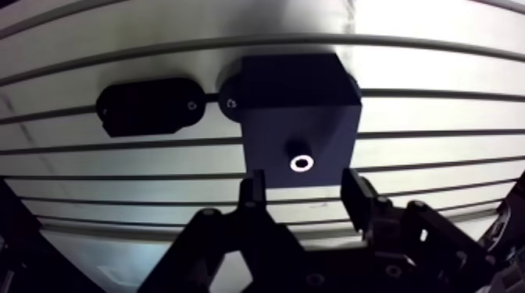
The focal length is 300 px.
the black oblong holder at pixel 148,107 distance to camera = 240 mm
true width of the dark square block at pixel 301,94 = 75 mm
